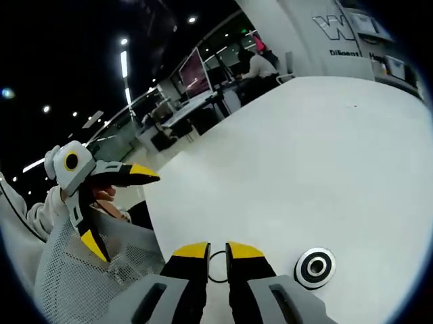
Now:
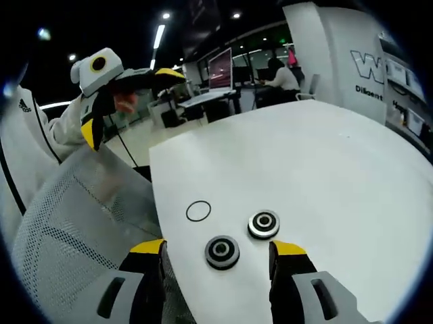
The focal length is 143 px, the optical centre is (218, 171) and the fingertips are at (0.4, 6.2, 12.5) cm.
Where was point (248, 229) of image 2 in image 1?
[295, 278]
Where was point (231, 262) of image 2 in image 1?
out of view
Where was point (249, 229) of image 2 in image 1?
[297, 278]
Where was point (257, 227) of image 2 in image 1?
[308, 278]
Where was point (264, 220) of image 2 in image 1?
[317, 266]
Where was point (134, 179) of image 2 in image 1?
[133, 234]
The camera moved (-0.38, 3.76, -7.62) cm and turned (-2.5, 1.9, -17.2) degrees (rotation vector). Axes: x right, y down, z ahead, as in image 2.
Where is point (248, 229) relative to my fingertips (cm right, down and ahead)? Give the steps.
In image 1: (295, 278)
Lens distortion: too large to triangulate
Estimated depth ~ 17.5 cm
Right of the camera ~ 4.0 cm
Down from the camera ~ 7.6 cm
From the fingertips = (right, down, depth) - fingertips = (4.0, 7.6, 17.5) - (0.4, 6.2, 12.5) = (3.6, 1.4, 5.0) cm
Between the fingers? no
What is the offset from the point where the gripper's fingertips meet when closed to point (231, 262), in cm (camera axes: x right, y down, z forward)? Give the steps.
In image 1: out of view, so can't triangulate
Estimated depth ~ 13.7 cm
Right of the camera ~ 1.5 cm
Down from the camera ~ 10.2 cm
From the fingertips = (right, down, depth) - fingertips = (1.5, 10.2, 13.7) - (0.4, 6.2, 12.5) = (1.1, 4.0, 1.2) cm
Between the fingers? no
